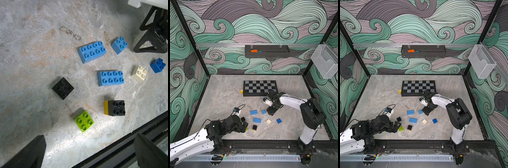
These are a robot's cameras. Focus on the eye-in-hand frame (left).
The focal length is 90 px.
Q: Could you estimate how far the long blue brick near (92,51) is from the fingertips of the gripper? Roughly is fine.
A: Roughly 0.18m.
